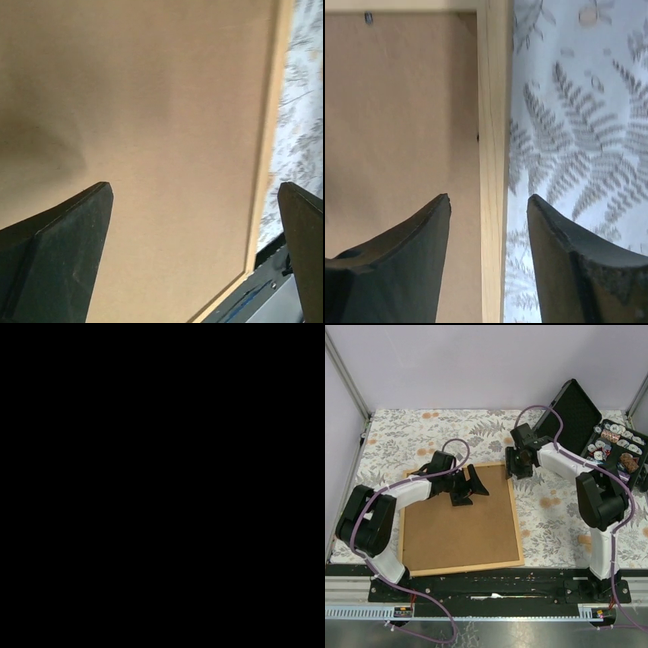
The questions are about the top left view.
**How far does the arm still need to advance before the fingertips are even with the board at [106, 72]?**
The board at [106, 72] is 38 millimeters ahead.

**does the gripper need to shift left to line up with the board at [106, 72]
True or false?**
True.

